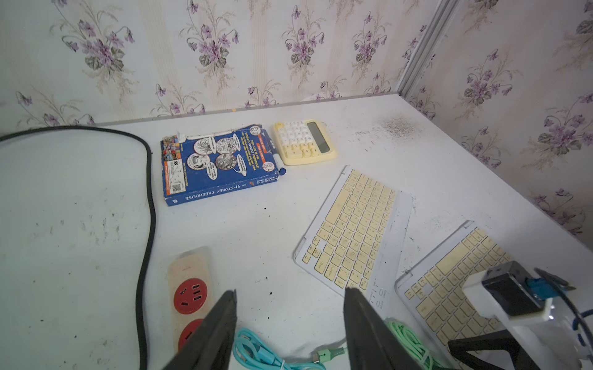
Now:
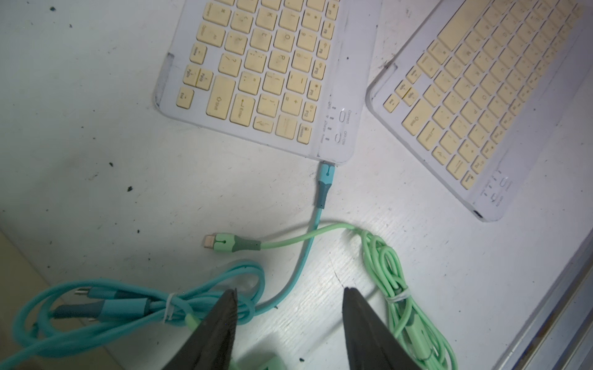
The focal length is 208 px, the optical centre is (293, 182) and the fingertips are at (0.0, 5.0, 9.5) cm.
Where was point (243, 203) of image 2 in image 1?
[322, 323]
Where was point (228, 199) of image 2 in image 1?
[315, 317]
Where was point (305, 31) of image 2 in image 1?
[365, 244]
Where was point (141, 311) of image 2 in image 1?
[271, 361]
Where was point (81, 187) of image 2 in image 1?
[251, 284]
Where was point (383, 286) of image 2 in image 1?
out of view
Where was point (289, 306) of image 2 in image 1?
out of view
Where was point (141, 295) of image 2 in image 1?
[269, 353]
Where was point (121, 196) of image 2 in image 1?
[266, 295]
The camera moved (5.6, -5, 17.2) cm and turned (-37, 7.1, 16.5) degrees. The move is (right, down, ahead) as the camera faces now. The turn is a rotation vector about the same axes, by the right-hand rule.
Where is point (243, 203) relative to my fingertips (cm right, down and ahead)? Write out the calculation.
Match in image 1: (322, 323)
Lens distortion: small
Corrected for the turn = (322, 323) rotated by (37, -7.1, -16.5) degrees = (307, 165)
Parallax in x = 307 − 243 = 64 px
Pixels from centre = 307 − 293 = 14 px
Depth = (focal length × move right − pixels from centre × move ahead) / parallax = (208 × 5.6 − 14 × 17.2) / 64 = (1164.8 − 240.8) / 64 = 924 / 64 = 14.4 cm
Right of the camera = (x − centre x) × depth / focal length = (243 − 293) × 14.4 / 208 = -3.5 cm
Down from the camera = (y − centre y) × depth / focal length = (203 − 182) × 14.4 / 208 = 1.5 cm
From the fingertips = (right, down, depth) − fingertips = (-3.5, 1.5, 14.4) − (0.0, 5.0, 9.5) = (-3.5, -3.5, 4.9) cm
If I closed now, would that point be between the fingertips? no
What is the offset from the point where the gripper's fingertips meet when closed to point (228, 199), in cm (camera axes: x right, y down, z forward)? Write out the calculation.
Match in image 1: (315, 317)
Lens distortion: small
Corrected for the turn = (315, 317) rotated by (37, -7.1, -16.5) degrees = (301, 162)
Parallax in x = 301 − 228 = 73 px
Pixels from centre = 301 − 293 = 8 px
Depth = (focal length × move right − pixels from centre × move ahead) / parallax = (208 × 5.6 − 8 × 17.2) / 73 = (1164.8 − 137.6) / 73 = 1027.2 / 73 = 14.1 cm
Right of the camera = (x − centre x) × depth / focal length = (228 − 293) × 14.1 / 208 = -4.4 cm
Down from the camera = (y − centre y) × depth / focal length = (199 − 182) × 14.1 / 208 = 1.2 cm
From the fingertips = (right, down, depth) − fingertips = (-4.4, 1.2, 14.1) − (0.0, 5.0, 9.5) = (-4.4, -3.8, 4.6) cm
If I closed now, would that point be between the fingertips? no
